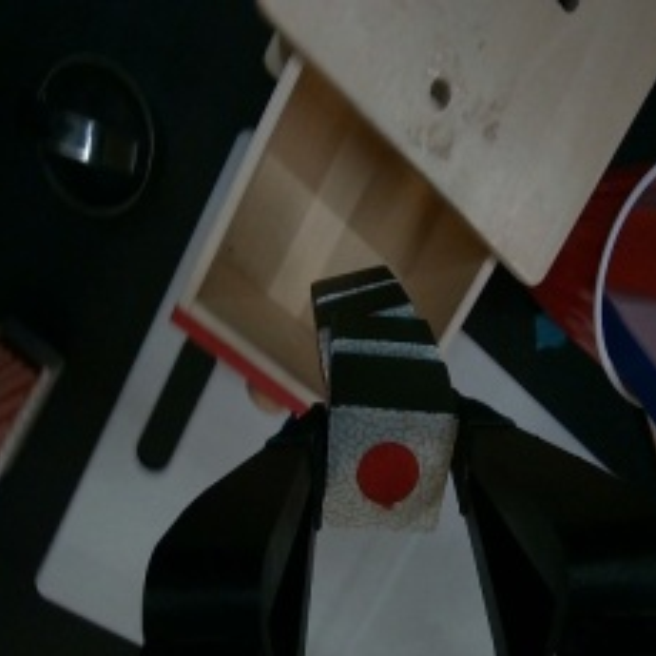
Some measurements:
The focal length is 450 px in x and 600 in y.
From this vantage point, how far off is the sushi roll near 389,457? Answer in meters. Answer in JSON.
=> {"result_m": 0.120}
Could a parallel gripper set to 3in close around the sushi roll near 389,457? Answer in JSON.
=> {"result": true}
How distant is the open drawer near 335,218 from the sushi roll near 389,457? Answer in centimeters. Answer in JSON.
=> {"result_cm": 19.9}
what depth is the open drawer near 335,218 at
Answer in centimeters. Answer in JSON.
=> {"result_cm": 29.6}
